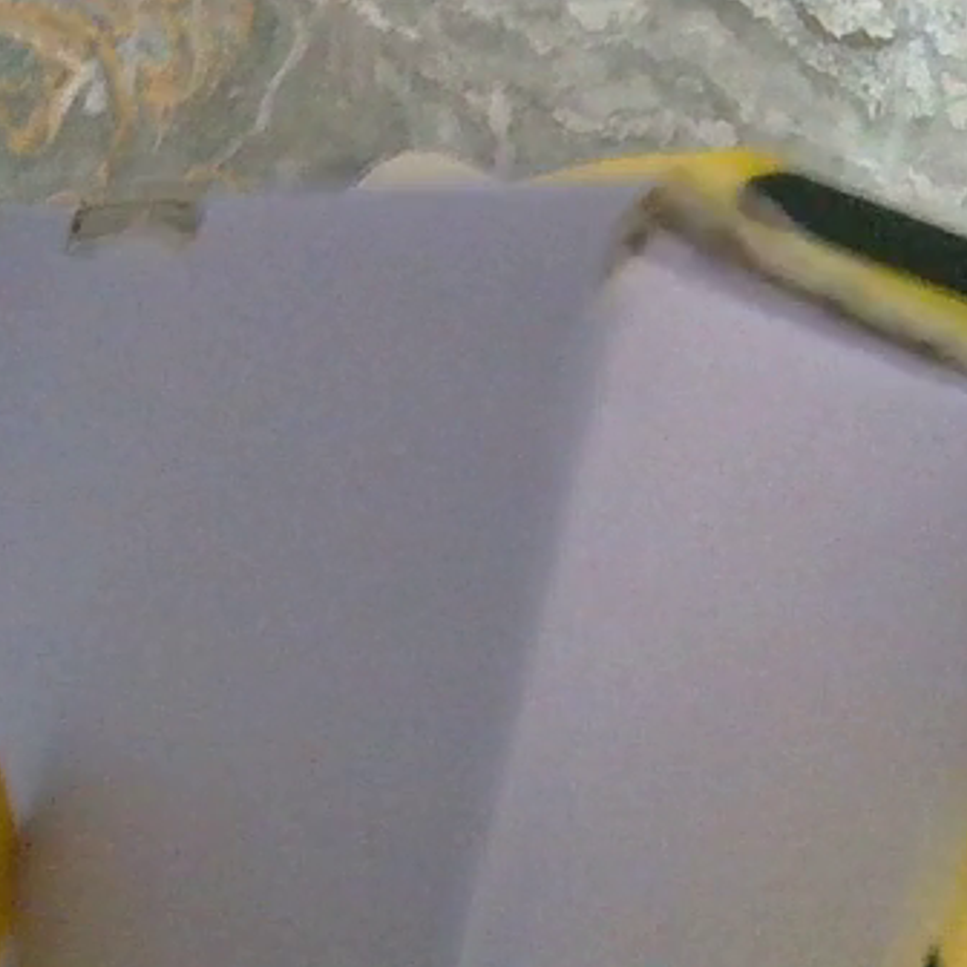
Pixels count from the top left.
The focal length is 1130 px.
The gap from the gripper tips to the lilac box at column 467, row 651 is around 1.5 in.
